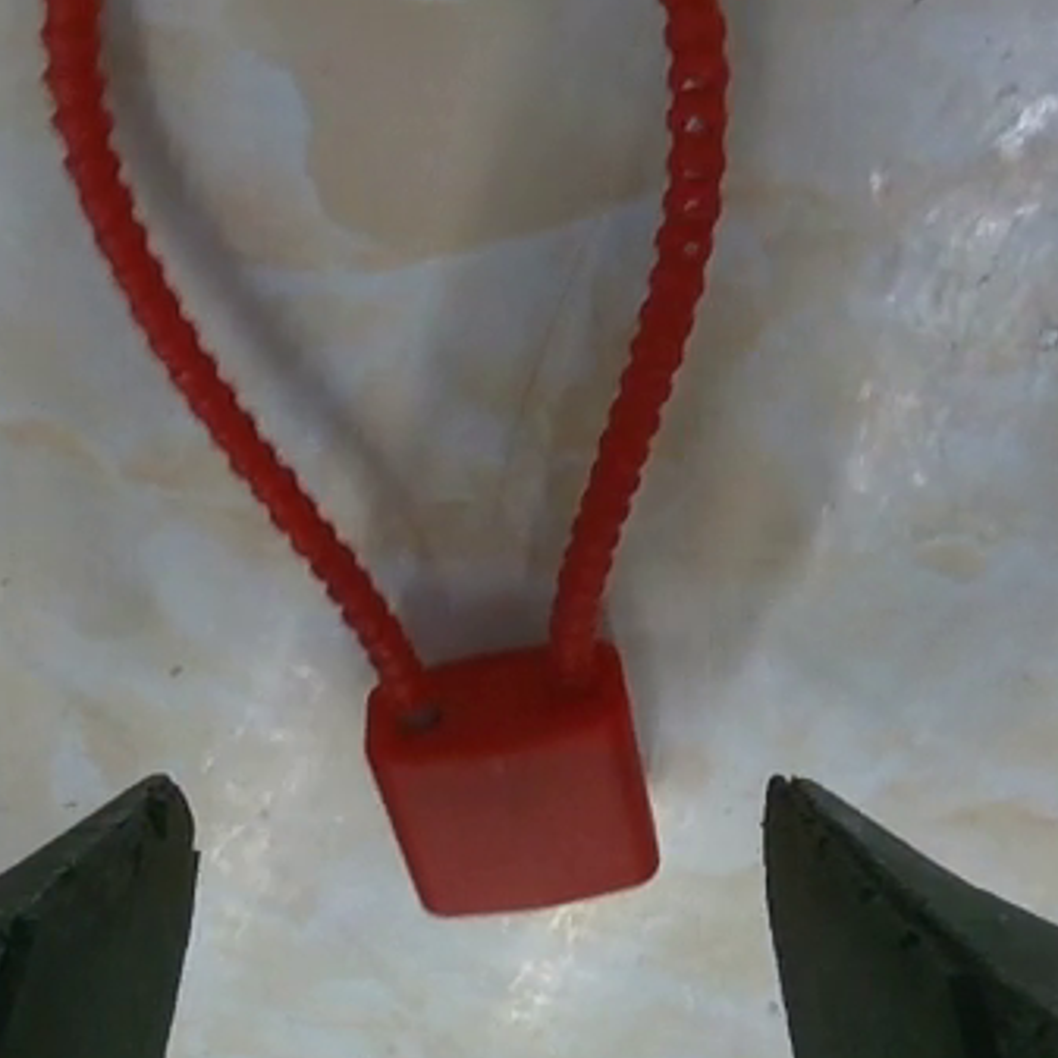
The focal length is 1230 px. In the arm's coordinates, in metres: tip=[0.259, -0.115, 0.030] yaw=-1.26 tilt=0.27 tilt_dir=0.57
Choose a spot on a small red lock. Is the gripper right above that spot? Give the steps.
Small red lock: at (516, 773)
Where the gripper would land: (484, 789)
Error right in the image ≈ 0.004 m
Error up in the image ≈ 0.003 m
Image right, in the arm's axes = (cos(yaw), sin(yaw)) = (cos(-1.26), sin(-1.26)) = (0.306, -0.952)
Image up, in the arm's axes = (-sin(yaw), cos(yaw)) = (0.952, 0.306)
Move = error right × image right + error up × image up = 0.004 × (0.306, -0.952) + 0.003 × (0.952, 0.306) = (0.004, -0.003) m
Target = tip + move = (0.259, -0.115) + (0.004, -0.003) = (0.263, -0.118) m
Distance to move = √(0.004² + (-0.003)²) = 0.005 m
Lined up (within 0.02 m)? 0.005 < 0.02, so yes
